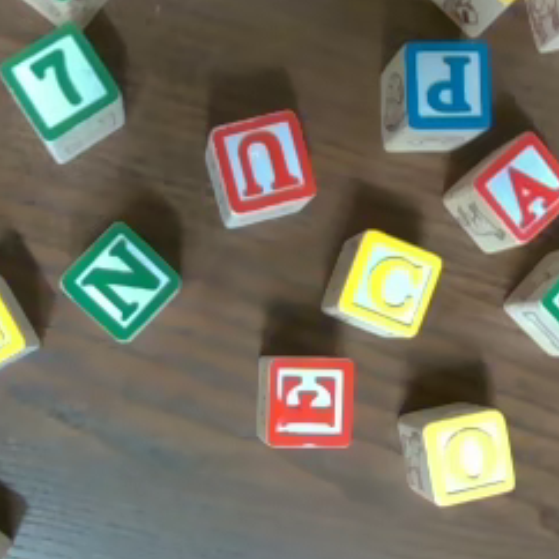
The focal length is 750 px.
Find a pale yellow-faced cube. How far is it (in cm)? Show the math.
Position in the image: (456, 437)
Opposite edges: (407, 463), (509, 445)
Size in pixels = sqrt((509 - 407)^2 + (463 - 445)^2) = 104 px
True size ≈ 3.6 cm
Depth = focal length * true size / size in pixels = 750 * 3.6 / 104 = 26.0 cm
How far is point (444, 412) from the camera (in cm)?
27.6
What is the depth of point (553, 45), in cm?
28.3
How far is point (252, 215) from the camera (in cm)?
25.8
